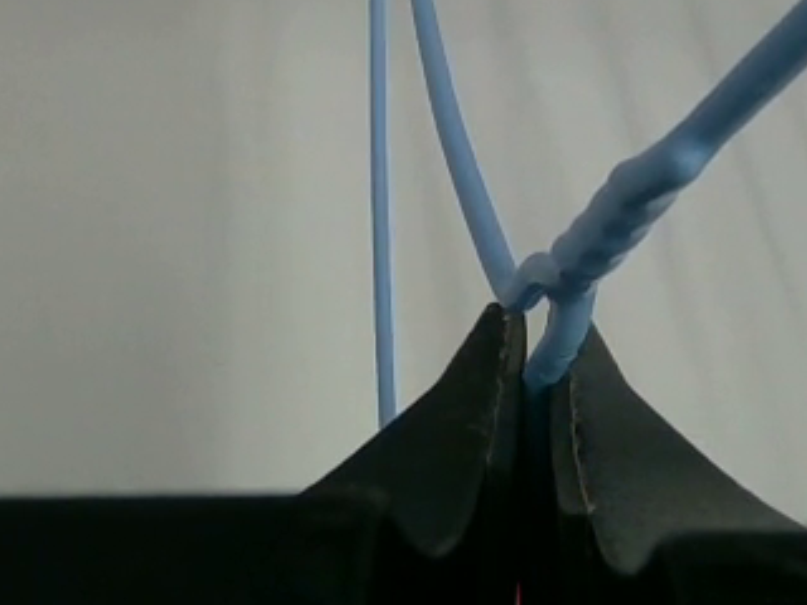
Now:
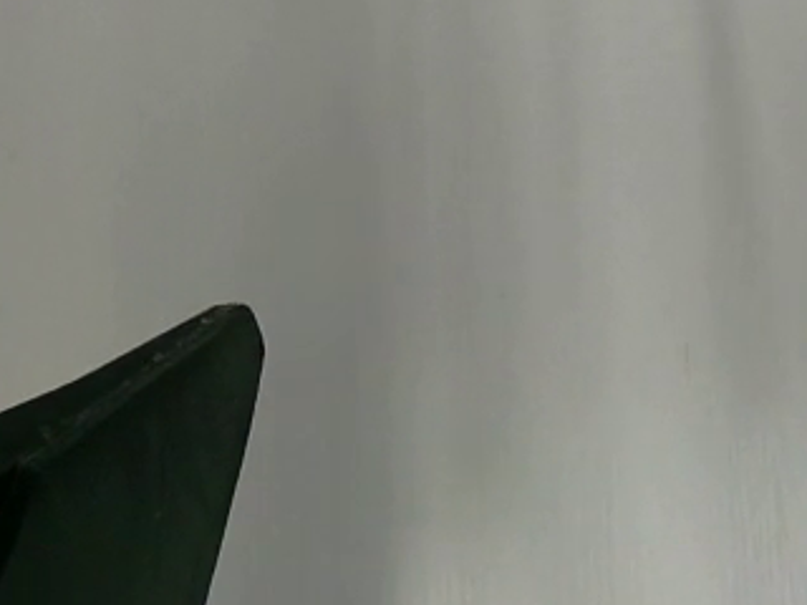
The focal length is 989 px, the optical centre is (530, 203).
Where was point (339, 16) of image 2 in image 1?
[59, 117]
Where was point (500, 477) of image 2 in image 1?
hidden
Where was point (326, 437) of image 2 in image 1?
hidden
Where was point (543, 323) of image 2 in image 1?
[257, 391]
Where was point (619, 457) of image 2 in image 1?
hidden
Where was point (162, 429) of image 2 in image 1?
on the gripper
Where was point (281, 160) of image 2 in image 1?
out of view
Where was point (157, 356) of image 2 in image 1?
on the gripper
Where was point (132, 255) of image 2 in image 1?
out of view
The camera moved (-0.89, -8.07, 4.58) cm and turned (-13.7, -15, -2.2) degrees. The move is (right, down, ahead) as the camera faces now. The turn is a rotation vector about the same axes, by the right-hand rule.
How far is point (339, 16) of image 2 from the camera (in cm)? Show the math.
Same point in image 1: (59, 117)
Lens distortion: small
Corrected for the turn = (59, 117) rotated by (13.7, 15, 2.2) degrees = (341, -127)
Parallax in y = -127 - 16 = -143 px
Pixels from centre = -127 - 203 = -330 px
Depth = (focal length * move down - pixels from centre * move ahead) / parallax = (989 * (-8.07) - (-330) * 4.58) / (-143) = (-7981.23 - (-1511.4)) / (-143) = -6469.83 / (-143) = 45.2 cm
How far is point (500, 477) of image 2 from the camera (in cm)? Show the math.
Same point in image 1: hidden, so can't triangulate
Estimated depth: about 41.2 cm
